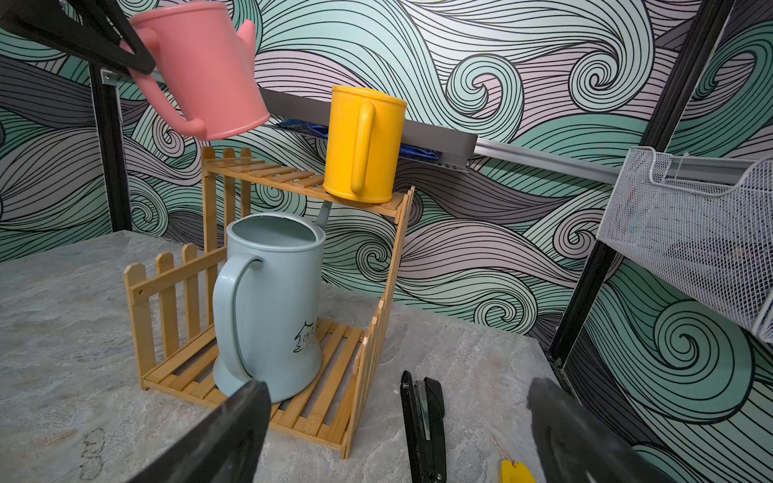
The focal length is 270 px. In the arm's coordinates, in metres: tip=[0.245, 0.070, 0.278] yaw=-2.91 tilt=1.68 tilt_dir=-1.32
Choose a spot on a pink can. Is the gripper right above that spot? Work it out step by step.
Pink can: pixel (204, 72)
Spot straight below the gripper: below the picture
Error right in the picture ≈ -0.222 m
Error up in the picture ≈ 0.252 m
Picture right, in the arm's axes = (cos(yaw), sin(yaw)) = (cos(-2.91), sin(-2.91)) = (-0.973, -0.230)
Picture up, in the arm's axes = (-sin(yaw), cos(yaw)) = (0.230, -0.973)
Move = error right × picture right + error up × picture up = -0.222 × (-0.973, -0.230) + 0.252 × (0.230, -0.973) = (0.274, -0.194) m
New position = tip + move = (0.245, 0.070) + (0.274, -0.194) = (0.519, -0.124) m
Length of the move = √(0.274² + (-0.194)²) = 0.336 m
Lined up (within 0.02 m)? 0.336 ≥ 0.02, so no
